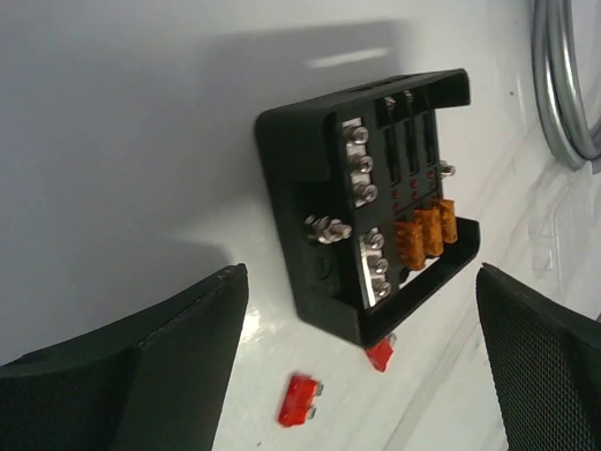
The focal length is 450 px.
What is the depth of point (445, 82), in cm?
18.4
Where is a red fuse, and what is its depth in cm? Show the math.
Location: (298, 410)
Opposite edges: (292, 426), (309, 377)
Size in pixels = sqrt((309 - 292)**2 + (426 - 377)**2) = 52 px
Real size ~ 2.0 cm
Distance from the camera = focal length * real size / size in pixels = 450 * 2.0 / 52 = 17.3 cm
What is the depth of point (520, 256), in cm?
33.9
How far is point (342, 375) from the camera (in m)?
0.201
